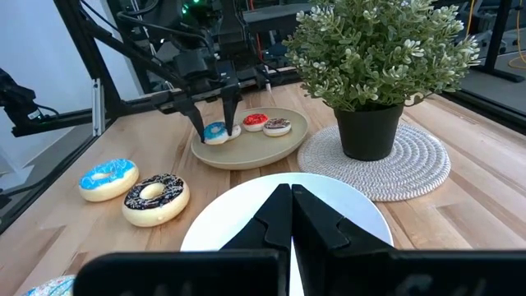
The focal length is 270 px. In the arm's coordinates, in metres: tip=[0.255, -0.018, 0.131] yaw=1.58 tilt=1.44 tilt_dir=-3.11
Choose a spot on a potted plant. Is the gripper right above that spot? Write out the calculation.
Potted plant: pixel (371, 57)
Where the gripper would land: below the image
Error right in the image ≈ 0.093 m
Error up in the image ≈ 0.181 m
Image right, in the arm's axes = (cos(yaw), sin(yaw)) = (cos(1.58), sin(1.58)) = (-0.009, 1.000)
Image up, in the arm's axes = (-sin(yaw), cos(yaw)) = (-1.000, -0.009)
Move = error right × image right + error up × image up = 0.093 × (-0.009, 1.000) + 0.181 × (-1.000, -0.009) = (-0.182, 0.091) m
New position = tip + move = (0.255, -0.018) + (-0.182, 0.091) = (0.073, 0.073) m
Length of the move = √((-0.182)² + 0.091²) = 0.203 m
Lined up (within 0.02 m)? 0.203 ≥ 0.02, so no
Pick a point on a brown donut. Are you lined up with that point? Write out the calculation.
Brown donut: pixel (276, 124)
Where the gripper would land: below the image
Error right in the image ≈ -0.016 m
Error up in the image ≈ 0.357 m
Image right, in the arm's axes = (cos(yaw), sin(yaw)) = (cos(1.58), sin(1.58)) = (-0.009, 1.000)
Image up, in the arm's axes = (-sin(yaw), cos(yaw)) = (-1.000, -0.009)
Move = error right × image right + error up × image up = -0.016 × (-0.009, 1.000) + 0.357 × (-1.000, -0.009) = (-0.357, -0.019) m
New position = tip + move = (0.255, -0.018) + (-0.357, -0.019) = (-0.102, -0.037) m
Length of the move = √((-0.357)² + (-0.019)²) = 0.358 m
Lined up (within 0.02 m)? 0.358 ≥ 0.02, so no
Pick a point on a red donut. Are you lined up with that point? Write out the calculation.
Red donut: pixel (256, 121)
Where the gripper would land: below the image
Error right in the image ≈ -0.054 m
Error up in the image ≈ 0.380 m
Image right, in the arm's axes = (cos(yaw), sin(yaw)) = (cos(1.58), sin(1.58)) = (-0.009, 1.000)
Image up, in the arm's axes = (-sin(yaw), cos(yaw)) = (-1.000, -0.009)
Move = error right × image right + error up × image up = -0.054 × (-0.009, 1.000) + 0.380 × (-1.000, -0.009) = (-0.380, -0.057) m
New position = tip + move = (0.255, -0.018) + (-0.380, -0.057) = (-0.125, -0.075) m
Length of the move = √((-0.380)² + (-0.057)²) = 0.384 m
Lined up (within 0.02 m)? 0.384 ≥ 0.02, so no
